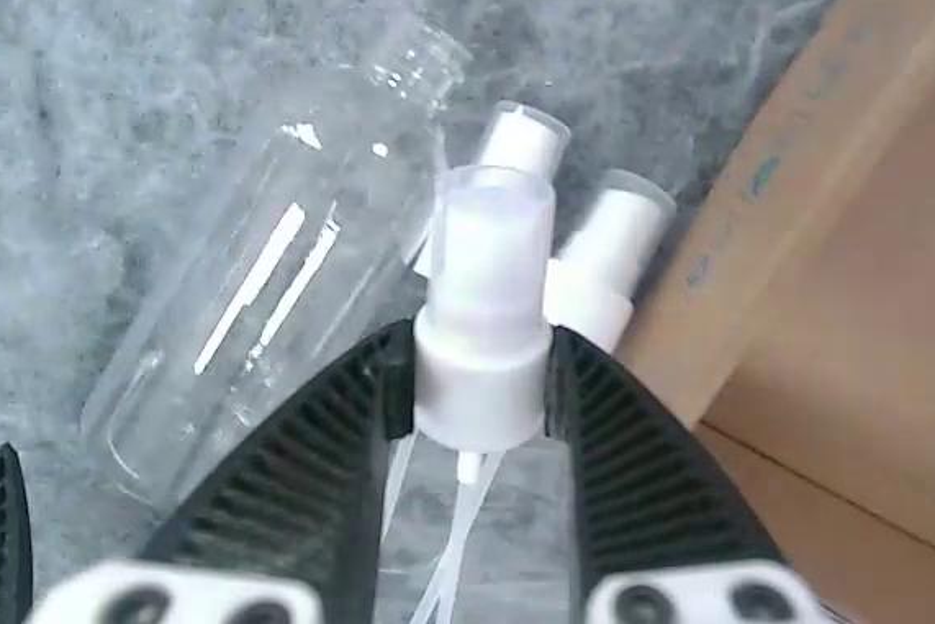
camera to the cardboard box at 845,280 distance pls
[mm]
180mm.

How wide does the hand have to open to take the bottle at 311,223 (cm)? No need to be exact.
5cm wide.

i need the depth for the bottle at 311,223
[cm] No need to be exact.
Its depth is about 18cm.

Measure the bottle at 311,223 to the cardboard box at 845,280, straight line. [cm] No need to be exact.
They're about 13cm apart.

